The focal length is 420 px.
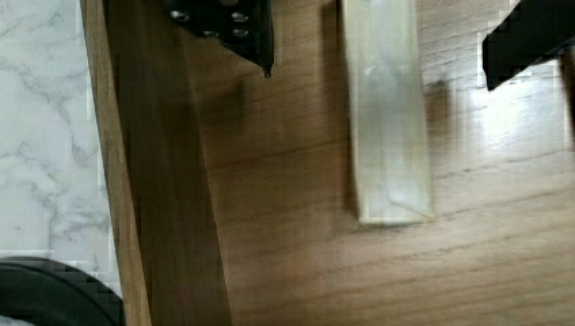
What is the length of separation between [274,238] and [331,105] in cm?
7.4

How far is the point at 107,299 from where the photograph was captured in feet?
0.74

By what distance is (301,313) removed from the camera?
209mm

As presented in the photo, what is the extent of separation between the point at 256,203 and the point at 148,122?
0.245 feet

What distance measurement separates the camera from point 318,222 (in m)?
0.21

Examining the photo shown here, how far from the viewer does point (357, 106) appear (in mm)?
182

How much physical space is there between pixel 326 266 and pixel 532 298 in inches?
3.83

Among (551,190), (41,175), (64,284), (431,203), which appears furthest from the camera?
(41,175)

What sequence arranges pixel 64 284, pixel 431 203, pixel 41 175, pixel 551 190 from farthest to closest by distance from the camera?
pixel 41 175 → pixel 64 284 → pixel 551 190 → pixel 431 203

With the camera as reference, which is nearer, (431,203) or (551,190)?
(431,203)

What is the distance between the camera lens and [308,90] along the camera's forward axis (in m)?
0.22

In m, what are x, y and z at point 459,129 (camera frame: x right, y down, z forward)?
(0.081, -0.014, 0.207)

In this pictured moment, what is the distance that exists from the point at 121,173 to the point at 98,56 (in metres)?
0.04

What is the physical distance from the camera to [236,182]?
21.9 cm

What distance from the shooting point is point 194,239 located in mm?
186

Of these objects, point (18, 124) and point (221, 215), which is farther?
point (18, 124)

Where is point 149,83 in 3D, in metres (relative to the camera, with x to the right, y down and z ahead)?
(-0.059, -0.031, 0.173)

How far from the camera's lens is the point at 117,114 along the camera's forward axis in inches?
5.56

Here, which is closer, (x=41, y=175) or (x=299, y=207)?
(x=299, y=207)

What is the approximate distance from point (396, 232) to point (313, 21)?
11.7 centimetres

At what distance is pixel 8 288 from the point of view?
221mm

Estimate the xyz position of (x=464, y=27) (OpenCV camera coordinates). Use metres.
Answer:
(0.085, -0.065, 0.210)

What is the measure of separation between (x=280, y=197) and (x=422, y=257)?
0.08 m
